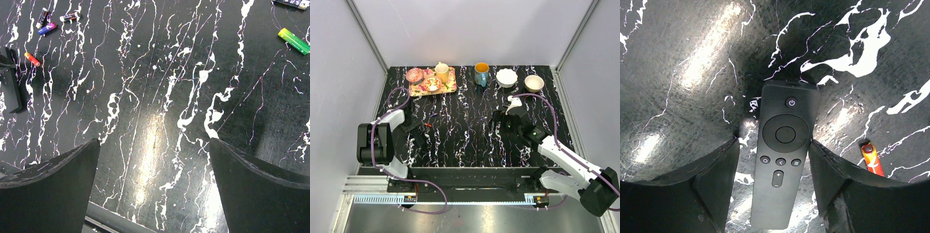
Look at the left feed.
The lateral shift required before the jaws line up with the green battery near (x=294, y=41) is 7 inches to the right.
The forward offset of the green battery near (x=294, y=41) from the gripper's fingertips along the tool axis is 6 inches.
